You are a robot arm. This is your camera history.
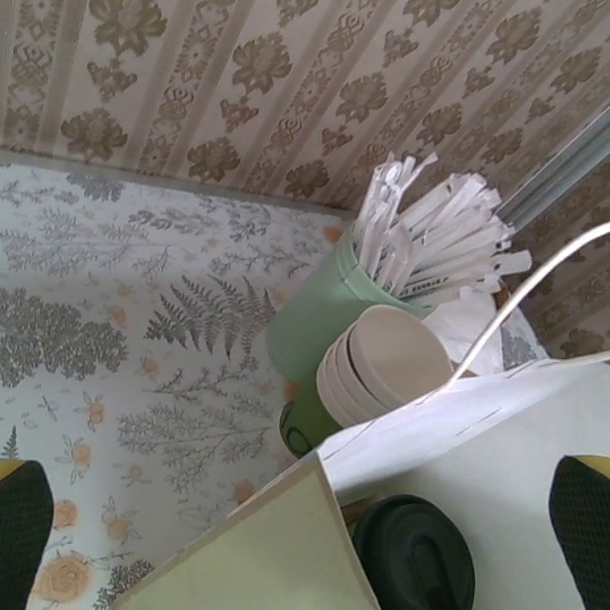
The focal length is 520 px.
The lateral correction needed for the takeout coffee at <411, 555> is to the right.
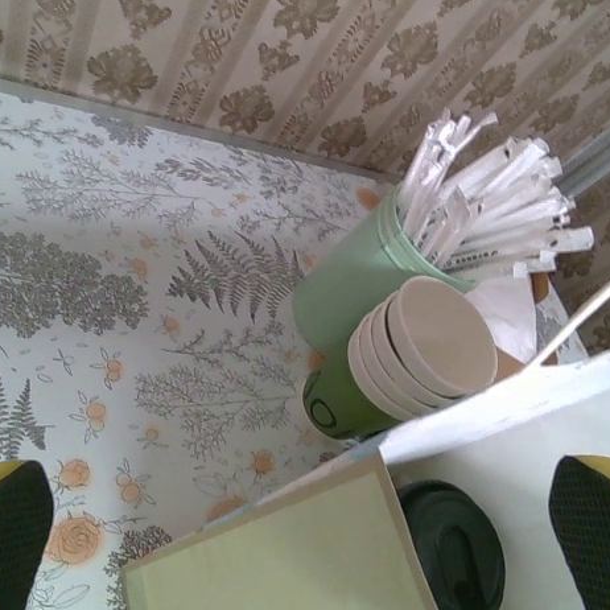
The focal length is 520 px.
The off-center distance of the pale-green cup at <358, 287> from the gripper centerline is 5.4cm to the right.
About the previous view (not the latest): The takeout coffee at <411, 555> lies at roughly 31.4cm from the camera.
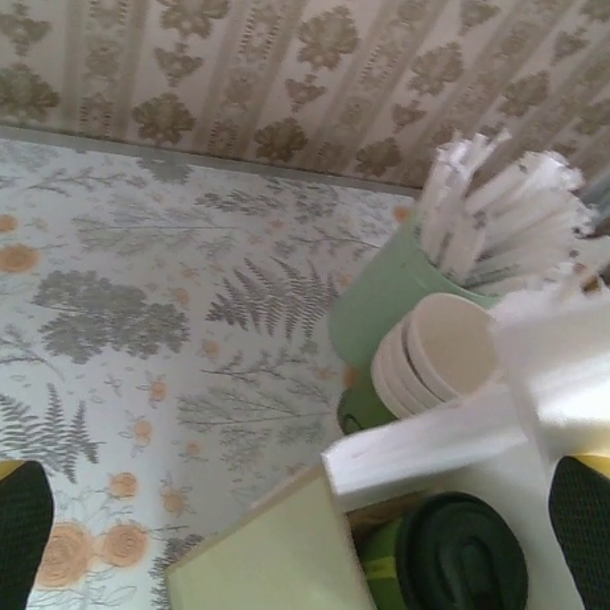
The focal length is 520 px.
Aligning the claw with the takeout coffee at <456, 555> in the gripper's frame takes 9.6cm to the right and 19.9cm down.
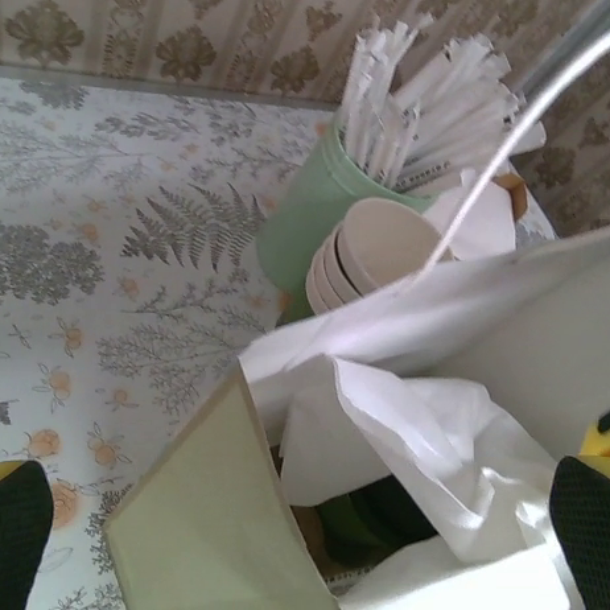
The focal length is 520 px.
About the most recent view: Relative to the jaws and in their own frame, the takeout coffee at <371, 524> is 4.3cm to the right, 16.5cm down and 12.8cm forward.
